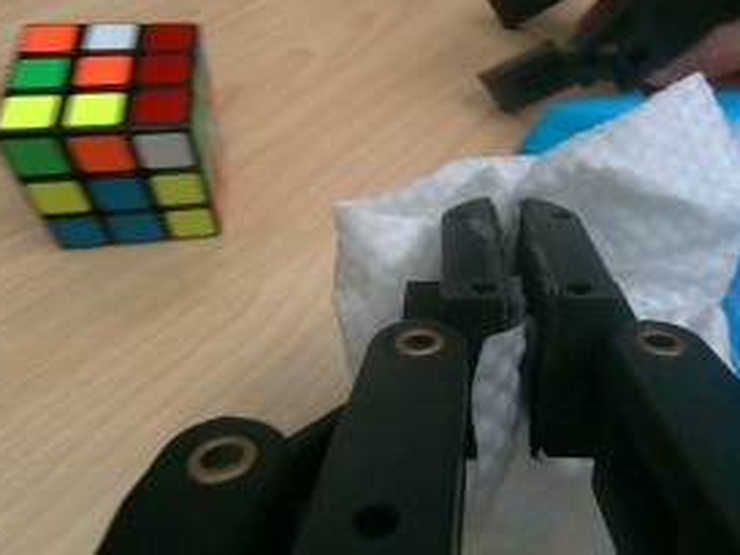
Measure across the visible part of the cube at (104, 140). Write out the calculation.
True size ≈ 7.5 cm
Opposite edges: (100, 25), (108, 242)
Size in pixels = √((108 − 100)² + (242 − 25)²) = 217 px
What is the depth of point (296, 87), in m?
0.280
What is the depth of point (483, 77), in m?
0.274
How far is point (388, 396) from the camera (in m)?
0.063
